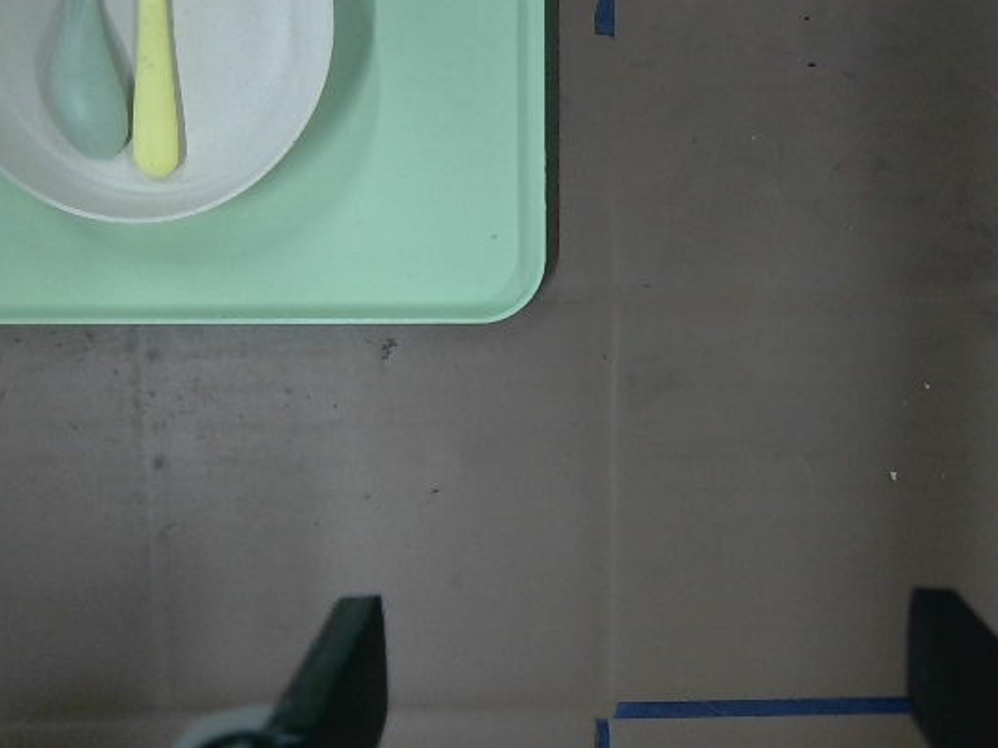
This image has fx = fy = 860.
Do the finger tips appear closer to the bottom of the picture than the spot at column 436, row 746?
no

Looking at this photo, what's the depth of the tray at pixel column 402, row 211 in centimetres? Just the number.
44.8

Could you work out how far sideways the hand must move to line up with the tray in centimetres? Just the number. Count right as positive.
-10.5

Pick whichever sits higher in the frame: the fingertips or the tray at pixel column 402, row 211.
the tray at pixel column 402, row 211

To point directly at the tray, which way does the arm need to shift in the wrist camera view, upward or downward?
up

